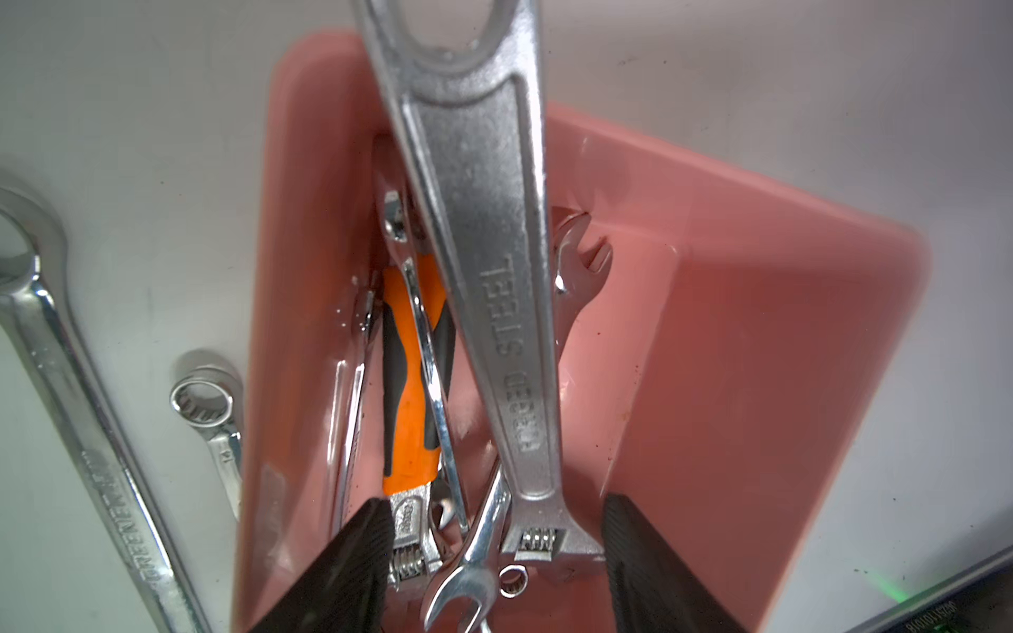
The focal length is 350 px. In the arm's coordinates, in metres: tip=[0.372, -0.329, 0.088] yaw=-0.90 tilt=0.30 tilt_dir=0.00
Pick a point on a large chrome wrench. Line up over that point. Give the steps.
Large chrome wrench: pixel (128, 528)
Going straight down, the gripper lands at: (471, 389)
Gap right in the image ≈ -0.151 m
Gap up in the image ≈ -0.051 m
Image right, in the arm's axes = (cos(yaw), sin(yaw)) = (cos(-0.90), sin(-0.90)) = (0.622, -0.783)
Image up, in the arm's axes = (-sin(yaw), cos(yaw)) = (0.783, 0.622)
Move = gap right × image right + gap up × image up = -0.151 × (0.622, -0.783) + (-0.051) × (0.783, 0.622) = (-0.134, 0.087) m
Goal = tip + move = (0.372, -0.329) + (-0.134, 0.087) = (0.238, -0.242) m
Length of the move = √((-0.134)² + 0.087²) = 0.160 m
Lined up already (within 0.02 m)? 0.160 ≥ 0.02, so no
